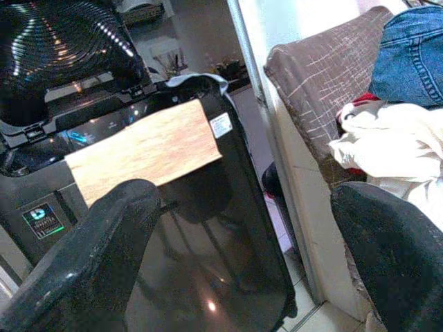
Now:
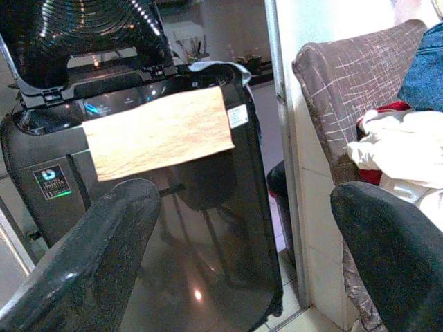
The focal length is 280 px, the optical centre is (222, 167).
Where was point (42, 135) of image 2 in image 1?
[26, 175]
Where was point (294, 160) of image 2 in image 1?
[283, 159]
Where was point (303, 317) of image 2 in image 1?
[319, 313]
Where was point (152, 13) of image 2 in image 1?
[123, 35]
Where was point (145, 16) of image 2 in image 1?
[115, 39]
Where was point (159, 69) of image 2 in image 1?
[138, 89]
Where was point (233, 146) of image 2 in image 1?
[221, 155]
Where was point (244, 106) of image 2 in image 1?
[226, 114]
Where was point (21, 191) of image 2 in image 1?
[12, 234]
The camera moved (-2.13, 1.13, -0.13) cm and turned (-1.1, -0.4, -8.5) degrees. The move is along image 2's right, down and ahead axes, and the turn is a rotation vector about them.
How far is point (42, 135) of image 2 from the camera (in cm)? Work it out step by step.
Same point in image 1: (26, 175)
Lens distortion: small
Without the rotation = (26, 175) rotated by (1.1, 0.4, 8.5) degrees = (30, 141)
Disparity in x = 30 − 42 = -12 px
Pixels from centre = 30 − 222 = -192 px
Depth = (focal length × move right − pixels from centre × move ahead) ÷ disparity = (280 × (-2.13) − (-192) × (-0.13)) ÷ (-12) = (-596.4 − 24.96) ÷ (-12) = -621.36 ÷ (-12) = 51.8 cm
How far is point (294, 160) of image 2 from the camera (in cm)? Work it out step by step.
Same point in image 1: (283, 159)
Lens distortion: small
Without the rotation = (283, 159) rotated by (1.1, 0.4, 8.5) degrees = (286, 163)
Disparity in x = 286 − 294 = -8 px, too small to triangulate
Depth by eye ≈ 81.5 cm
